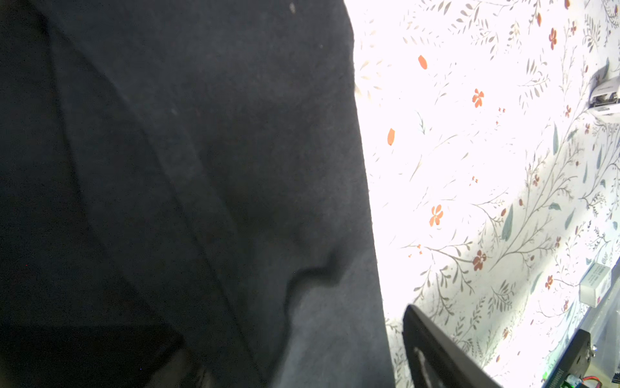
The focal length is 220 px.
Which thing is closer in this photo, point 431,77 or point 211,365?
point 211,365

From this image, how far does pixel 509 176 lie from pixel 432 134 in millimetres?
112

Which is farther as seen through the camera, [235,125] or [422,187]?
[422,187]

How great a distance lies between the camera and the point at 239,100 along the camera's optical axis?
0.09m

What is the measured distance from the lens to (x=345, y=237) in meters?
0.12

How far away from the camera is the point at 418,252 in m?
0.15

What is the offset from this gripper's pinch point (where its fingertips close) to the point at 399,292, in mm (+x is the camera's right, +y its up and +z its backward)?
(62, -13, -56)

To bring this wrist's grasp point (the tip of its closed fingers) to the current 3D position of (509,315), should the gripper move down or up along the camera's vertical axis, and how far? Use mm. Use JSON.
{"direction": "down", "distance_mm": 68}

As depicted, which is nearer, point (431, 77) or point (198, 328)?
point (198, 328)

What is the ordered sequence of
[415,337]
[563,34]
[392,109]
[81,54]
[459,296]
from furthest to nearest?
[563,34] → [459,296] → [392,109] → [415,337] → [81,54]

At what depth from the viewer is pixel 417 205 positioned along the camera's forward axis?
0.15 meters

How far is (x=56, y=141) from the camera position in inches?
2.51

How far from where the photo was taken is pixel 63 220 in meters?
0.07

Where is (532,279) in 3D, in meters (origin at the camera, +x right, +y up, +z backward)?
(0.247, -0.089, -0.241)

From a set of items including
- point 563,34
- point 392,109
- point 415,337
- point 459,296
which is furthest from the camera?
point 563,34

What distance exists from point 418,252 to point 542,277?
0.736ft

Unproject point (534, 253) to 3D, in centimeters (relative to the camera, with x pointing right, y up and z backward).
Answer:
(24.4, -6.0, -23.6)

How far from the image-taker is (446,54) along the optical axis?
0.15 m

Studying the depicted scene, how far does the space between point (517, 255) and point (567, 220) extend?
0.12 metres

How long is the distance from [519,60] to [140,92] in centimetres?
27.0

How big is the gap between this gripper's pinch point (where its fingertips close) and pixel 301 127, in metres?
0.08

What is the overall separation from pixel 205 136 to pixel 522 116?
262mm

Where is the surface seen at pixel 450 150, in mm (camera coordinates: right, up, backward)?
(102, 30, -158)

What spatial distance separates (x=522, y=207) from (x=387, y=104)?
19.5 cm

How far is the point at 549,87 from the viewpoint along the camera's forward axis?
212 millimetres

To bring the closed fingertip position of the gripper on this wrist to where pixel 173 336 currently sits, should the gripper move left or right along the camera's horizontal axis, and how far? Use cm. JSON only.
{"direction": "left", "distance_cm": 5.2}

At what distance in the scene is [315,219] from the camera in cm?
10.9
